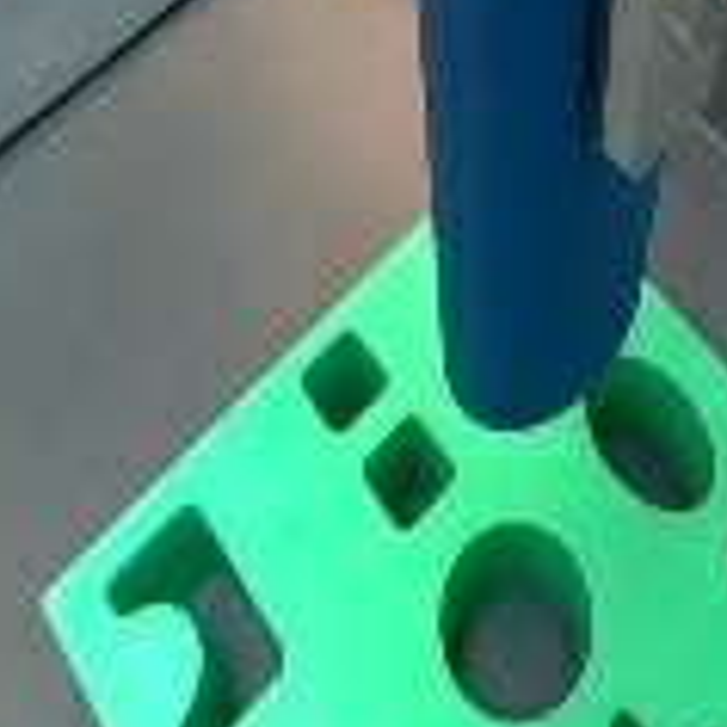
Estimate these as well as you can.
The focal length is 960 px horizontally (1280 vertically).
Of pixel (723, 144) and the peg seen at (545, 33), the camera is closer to the peg seen at (545, 33).
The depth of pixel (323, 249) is 46 cm.
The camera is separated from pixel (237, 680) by 38 cm.
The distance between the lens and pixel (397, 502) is 40 cm.
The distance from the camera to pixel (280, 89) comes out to 50 cm.
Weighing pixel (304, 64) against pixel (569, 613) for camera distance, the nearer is pixel (569, 613).
